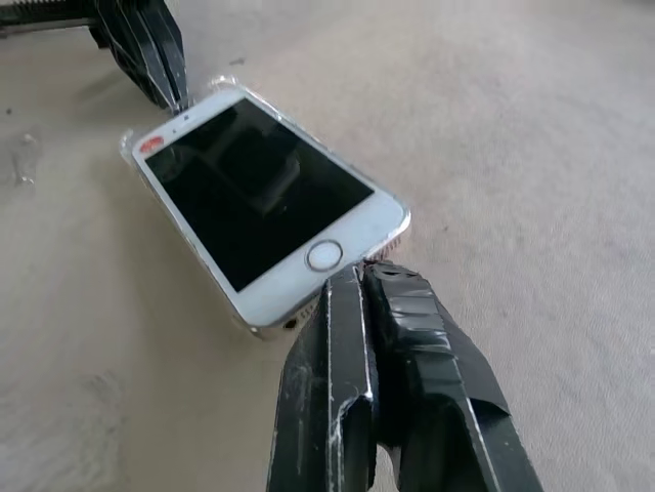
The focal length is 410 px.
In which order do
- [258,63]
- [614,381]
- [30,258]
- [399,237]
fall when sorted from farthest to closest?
[258,63], [30,258], [399,237], [614,381]

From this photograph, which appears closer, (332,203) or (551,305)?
(551,305)

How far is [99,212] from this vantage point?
174mm

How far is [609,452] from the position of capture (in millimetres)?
93

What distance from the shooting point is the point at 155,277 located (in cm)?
14.8

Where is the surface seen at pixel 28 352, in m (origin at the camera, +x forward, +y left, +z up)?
(0.143, 0.105, -0.038)

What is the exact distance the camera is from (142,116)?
20.5 centimetres

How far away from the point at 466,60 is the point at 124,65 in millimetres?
168

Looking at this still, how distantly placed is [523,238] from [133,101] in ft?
0.657

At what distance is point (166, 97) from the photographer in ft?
0.633

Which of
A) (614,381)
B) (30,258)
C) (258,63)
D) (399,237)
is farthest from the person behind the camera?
(258,63)

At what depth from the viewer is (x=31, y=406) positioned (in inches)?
5.17

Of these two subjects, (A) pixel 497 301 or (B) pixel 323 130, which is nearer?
(A) pixel 497 301

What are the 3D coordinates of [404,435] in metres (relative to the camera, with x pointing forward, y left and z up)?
(0.060, -0.012, -0.028)

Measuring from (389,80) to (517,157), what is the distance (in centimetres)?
7.1

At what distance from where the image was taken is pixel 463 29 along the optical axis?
0.199m

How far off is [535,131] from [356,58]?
9.4cm

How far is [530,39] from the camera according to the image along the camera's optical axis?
184 millimetres

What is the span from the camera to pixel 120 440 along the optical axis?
0.118m

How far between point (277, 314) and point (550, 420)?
0.076 metres

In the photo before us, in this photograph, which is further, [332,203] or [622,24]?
[622,24]

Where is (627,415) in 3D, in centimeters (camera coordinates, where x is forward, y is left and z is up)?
(9.7, -7.4, -4.1)

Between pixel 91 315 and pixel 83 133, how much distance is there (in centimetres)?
11.2
